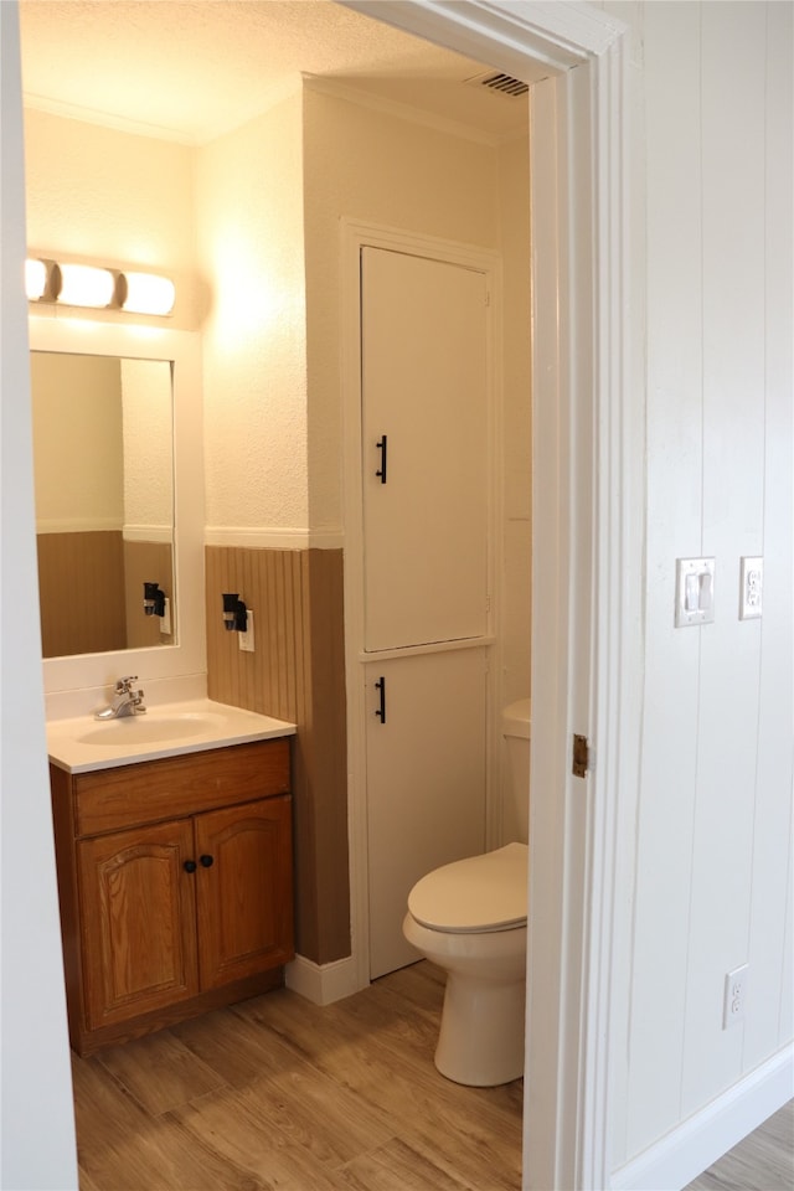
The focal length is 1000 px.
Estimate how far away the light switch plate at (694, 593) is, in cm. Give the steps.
Edge pixels: (695, 558), (693, 626)
Actual size ≈ 13.0 cm
Size in the image = √((695 - 693)² + (626 - 558)²) = 68 px
Depth = focal length · actual size / size in the image = 1000 · 13.0 / 68 = 191.2 cm
